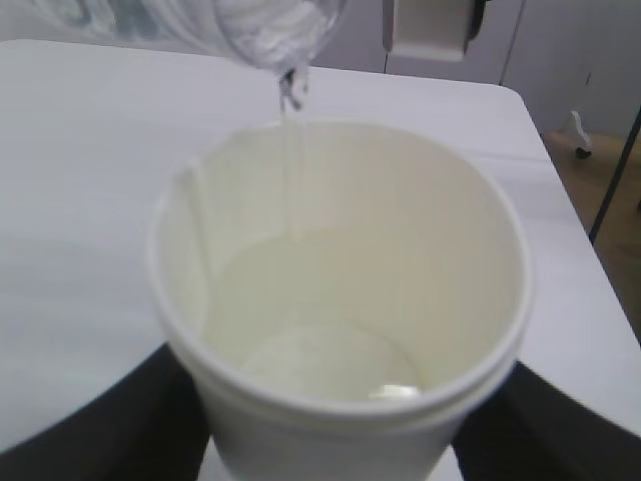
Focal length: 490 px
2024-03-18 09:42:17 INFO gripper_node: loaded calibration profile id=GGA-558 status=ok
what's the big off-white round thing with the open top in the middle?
a cup

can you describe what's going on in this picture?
a plain whitish cup is right up close to the camera, with a white surface like a tabletop behind it. something shiny and blurry hangs in at the top, and there's a bit of brown floor off to the right.

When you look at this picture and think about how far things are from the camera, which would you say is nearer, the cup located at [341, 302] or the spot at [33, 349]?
the cup located at [341, 302]

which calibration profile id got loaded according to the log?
GGA-558

